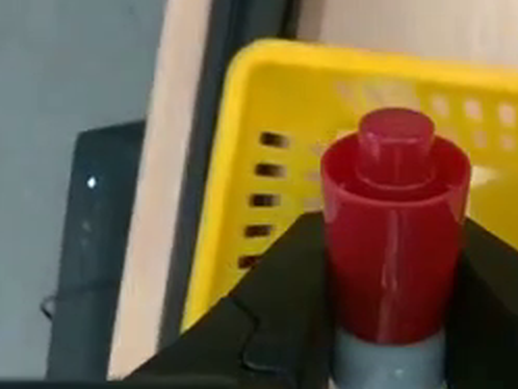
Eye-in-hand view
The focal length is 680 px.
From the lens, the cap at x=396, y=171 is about seventy-seven millimetres away.
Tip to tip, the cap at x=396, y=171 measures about thirty millimetres.
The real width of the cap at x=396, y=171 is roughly sixteen millimetres.
